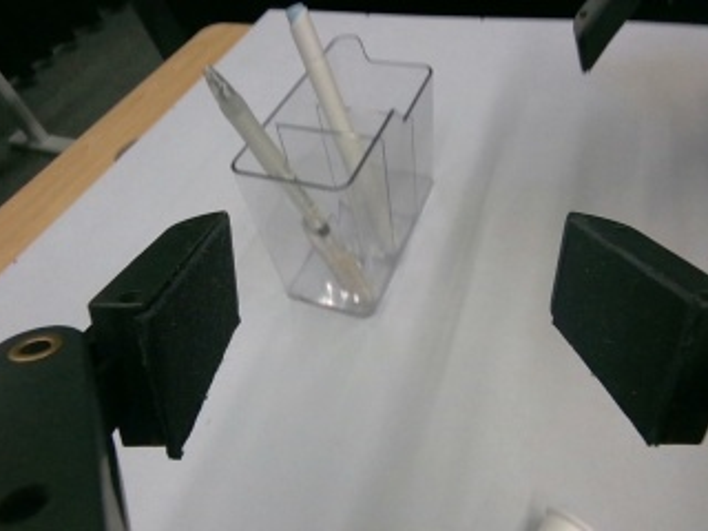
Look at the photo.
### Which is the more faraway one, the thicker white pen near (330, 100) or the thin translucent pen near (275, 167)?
The thicker white pen.

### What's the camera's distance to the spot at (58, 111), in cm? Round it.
Roughly 194 cm.

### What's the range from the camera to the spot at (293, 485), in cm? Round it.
Roughly 23 cm.

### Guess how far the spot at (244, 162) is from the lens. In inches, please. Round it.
Roughly 9 in.

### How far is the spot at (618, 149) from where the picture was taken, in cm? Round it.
Roughly 34 cm.

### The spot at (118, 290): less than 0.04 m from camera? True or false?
False.

